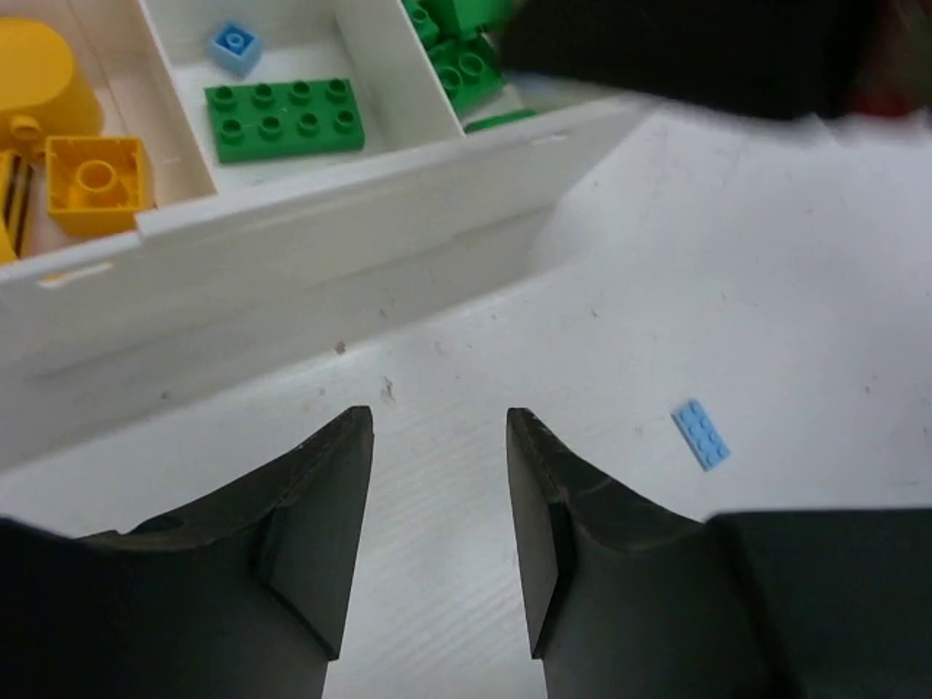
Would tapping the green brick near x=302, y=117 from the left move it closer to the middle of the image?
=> yes
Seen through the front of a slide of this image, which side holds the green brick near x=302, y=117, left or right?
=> left
